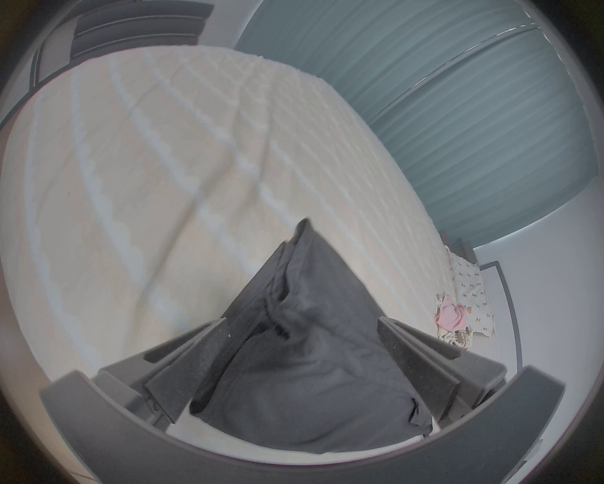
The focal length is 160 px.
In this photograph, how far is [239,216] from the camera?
160mm

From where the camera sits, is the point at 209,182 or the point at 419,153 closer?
the point at 209,182

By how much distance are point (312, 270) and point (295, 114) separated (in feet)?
1.209

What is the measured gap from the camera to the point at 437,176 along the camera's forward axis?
3.714ft

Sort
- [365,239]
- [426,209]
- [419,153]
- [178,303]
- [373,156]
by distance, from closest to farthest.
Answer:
1. [178,303]
2. [365,239]
3. [373,156]
4. [419,153]
5. [426,209]

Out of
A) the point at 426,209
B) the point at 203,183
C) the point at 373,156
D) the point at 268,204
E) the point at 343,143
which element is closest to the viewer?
the point at 203,183

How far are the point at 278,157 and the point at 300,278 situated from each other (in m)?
0.179

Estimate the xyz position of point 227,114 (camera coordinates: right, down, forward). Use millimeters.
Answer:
(-111, -193, 196)

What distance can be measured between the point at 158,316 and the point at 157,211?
85mm

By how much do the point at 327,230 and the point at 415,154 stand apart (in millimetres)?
1499

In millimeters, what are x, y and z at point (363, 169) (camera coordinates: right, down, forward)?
(184, -213, 439)

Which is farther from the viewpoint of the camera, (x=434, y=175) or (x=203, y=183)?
(x=434, y=175)

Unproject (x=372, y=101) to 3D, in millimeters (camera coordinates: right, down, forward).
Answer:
(592, -1165, 1023)

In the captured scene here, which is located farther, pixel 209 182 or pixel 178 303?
pixel 209 182

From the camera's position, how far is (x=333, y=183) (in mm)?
297

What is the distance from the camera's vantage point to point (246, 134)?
20.4 centimetres

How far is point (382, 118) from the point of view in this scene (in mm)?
1071

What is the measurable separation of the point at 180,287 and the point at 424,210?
1.365 meters

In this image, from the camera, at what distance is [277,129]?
0.256m

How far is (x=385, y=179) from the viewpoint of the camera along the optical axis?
0.561m

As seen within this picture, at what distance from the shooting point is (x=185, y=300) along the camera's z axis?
0.107 m

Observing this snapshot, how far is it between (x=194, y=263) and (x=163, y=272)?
0.026 m

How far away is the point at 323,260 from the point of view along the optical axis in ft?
0.638
